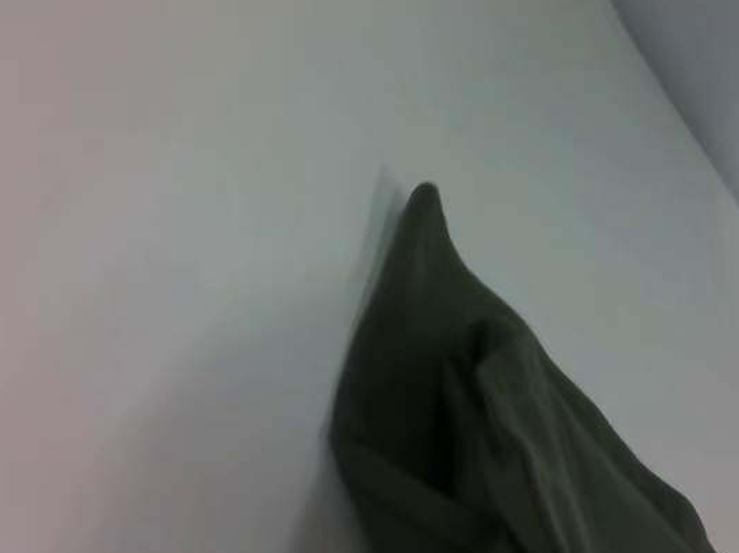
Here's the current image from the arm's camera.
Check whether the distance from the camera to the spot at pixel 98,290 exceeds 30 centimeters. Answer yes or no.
No.
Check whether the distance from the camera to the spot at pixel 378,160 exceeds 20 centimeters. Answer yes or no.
Yes.
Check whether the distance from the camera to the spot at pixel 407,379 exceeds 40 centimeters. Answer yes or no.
No.
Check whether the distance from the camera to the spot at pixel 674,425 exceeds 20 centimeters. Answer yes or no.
Yes.
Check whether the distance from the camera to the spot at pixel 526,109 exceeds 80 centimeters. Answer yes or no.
No.
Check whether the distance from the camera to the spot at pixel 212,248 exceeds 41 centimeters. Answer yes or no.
No.
